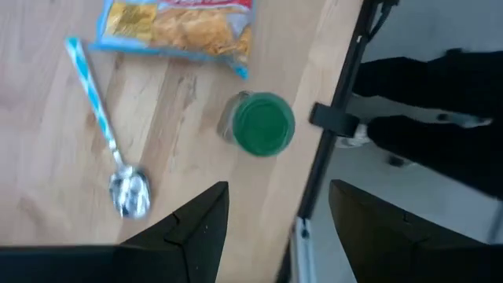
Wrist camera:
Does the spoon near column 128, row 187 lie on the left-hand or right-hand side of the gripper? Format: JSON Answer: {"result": "left"}
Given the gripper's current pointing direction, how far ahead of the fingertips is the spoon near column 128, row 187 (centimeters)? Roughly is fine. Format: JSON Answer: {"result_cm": 12}
